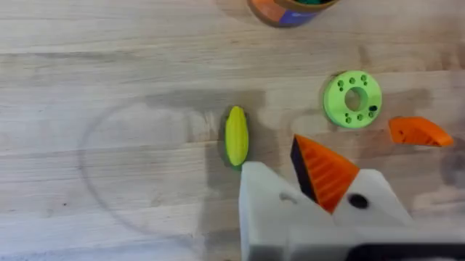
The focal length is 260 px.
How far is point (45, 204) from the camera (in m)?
0.370
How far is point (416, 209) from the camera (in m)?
0.445
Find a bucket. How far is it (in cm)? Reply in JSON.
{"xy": [281, 13], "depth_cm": 34.3}
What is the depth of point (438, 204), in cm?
45.0
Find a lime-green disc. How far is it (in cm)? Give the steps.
Position in the image: (356, 80)
Edge pixels: (323, 99), (381, 99)
Apparent size = 381 - 323 = 58 px
True size ~ 9.0 cm
Depth = focal length * true size / apparent size = 260 * 9.0 / 58 = 40.3 cm
